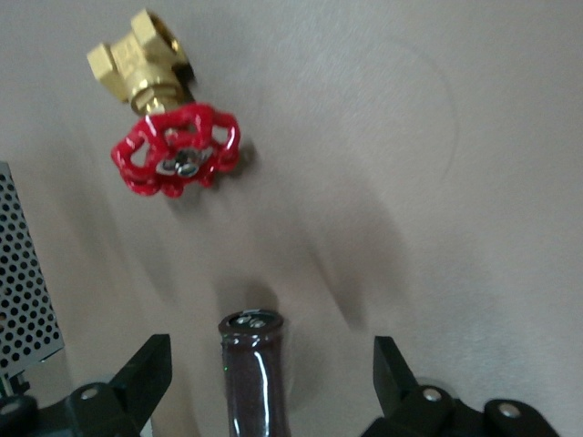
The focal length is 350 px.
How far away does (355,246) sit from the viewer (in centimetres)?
16.4

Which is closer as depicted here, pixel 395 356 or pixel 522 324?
pixel 395 356

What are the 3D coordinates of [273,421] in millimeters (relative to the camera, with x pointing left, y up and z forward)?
(9, -92, 161)

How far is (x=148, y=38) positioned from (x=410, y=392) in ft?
0.534

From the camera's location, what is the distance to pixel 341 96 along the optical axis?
0.514 ft

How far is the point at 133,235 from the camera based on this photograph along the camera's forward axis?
7.18 inches

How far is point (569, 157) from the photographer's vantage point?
5.71 inches

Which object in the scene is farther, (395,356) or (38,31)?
(38,31)

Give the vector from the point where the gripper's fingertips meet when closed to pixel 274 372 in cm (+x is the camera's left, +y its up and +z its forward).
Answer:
(-0.1, -0.6, -0.4)

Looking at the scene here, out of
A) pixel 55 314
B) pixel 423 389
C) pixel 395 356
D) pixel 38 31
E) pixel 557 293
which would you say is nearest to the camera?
pixel 423 389

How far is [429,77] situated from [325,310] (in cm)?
11.5

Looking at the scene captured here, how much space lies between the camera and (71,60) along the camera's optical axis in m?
0.175

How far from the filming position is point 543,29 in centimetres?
14.1

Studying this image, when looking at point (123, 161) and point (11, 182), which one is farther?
point (11, 182)

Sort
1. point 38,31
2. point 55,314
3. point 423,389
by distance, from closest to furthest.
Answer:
point 423,389
point 38,31
point 55,314

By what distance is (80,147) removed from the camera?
7.11 inches

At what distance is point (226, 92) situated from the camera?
16.5 cm

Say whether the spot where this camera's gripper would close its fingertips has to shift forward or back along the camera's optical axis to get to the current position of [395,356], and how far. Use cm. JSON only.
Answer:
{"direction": "back", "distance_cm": 3.3}

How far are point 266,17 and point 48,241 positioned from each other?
0.163 metres

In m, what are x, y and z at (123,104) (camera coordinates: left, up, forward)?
(0.085, 0.059, 0.174)

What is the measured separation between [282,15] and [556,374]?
202mm

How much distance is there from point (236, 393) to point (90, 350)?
9.4 cm

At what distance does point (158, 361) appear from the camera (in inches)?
5.49

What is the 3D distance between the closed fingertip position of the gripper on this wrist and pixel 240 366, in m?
0.016

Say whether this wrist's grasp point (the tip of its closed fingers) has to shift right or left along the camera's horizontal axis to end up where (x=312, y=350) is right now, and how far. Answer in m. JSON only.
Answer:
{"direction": "right", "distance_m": 0.020}

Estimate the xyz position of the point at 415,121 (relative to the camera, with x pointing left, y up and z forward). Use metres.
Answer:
(-0.053, 0.044, 0.153)

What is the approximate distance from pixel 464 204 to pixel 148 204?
15.1 centimetres
